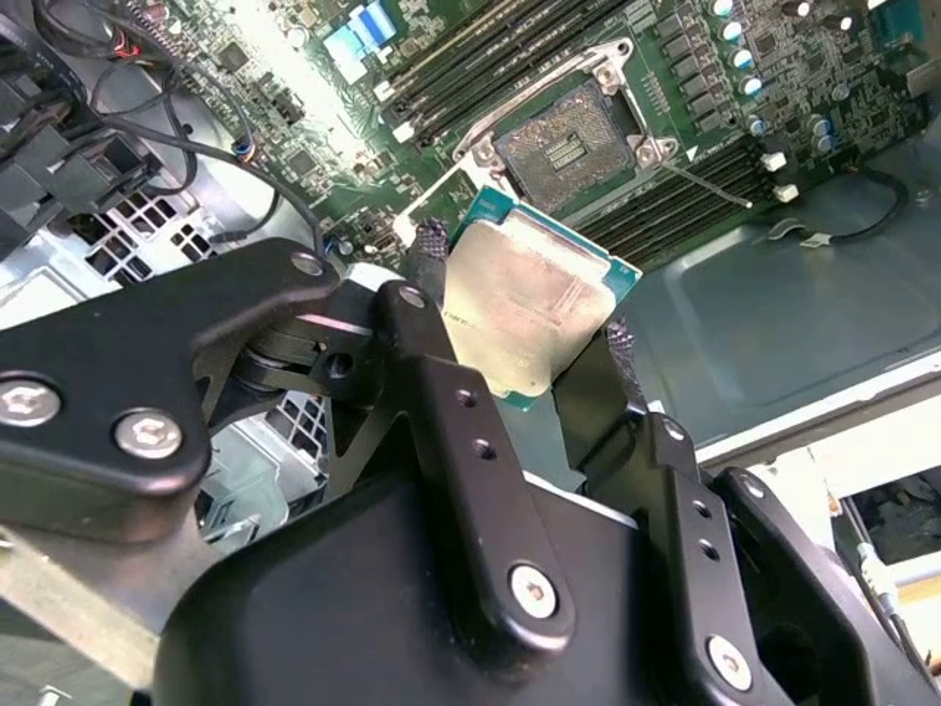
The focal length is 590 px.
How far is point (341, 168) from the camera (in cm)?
31.6
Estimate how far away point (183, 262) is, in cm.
32.5
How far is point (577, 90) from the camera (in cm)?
28.7
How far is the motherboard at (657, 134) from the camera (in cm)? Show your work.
Physical span ~ 33.9 cm
Edges: (256, 134), (909, 134)
Apparent span = 909 - 256 = 653 px
Depth = focal length * physical span / apparent span = 590 * 33.9 / 653 = 30.6 cm
